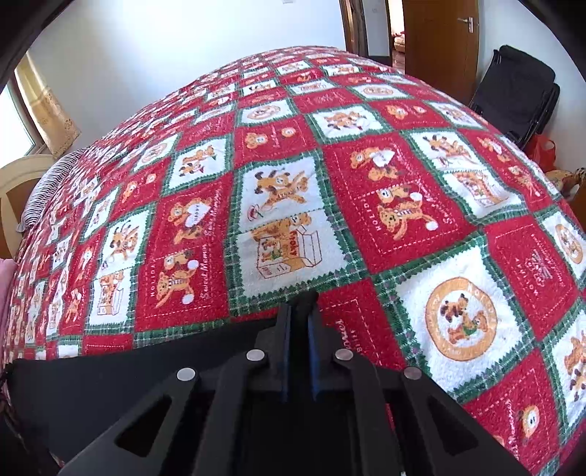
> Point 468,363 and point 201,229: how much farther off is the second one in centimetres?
Around 9.3 cm.
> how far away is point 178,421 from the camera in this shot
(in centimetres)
Around 4.4 cm.
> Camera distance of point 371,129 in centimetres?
Around 20.2 cm.
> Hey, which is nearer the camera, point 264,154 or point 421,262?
Point 421,262.
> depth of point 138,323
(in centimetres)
Around 13.9 cm.
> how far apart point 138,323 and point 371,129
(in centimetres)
Around 28.0 cm.
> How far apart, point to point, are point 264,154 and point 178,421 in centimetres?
Around 21.8 cm.
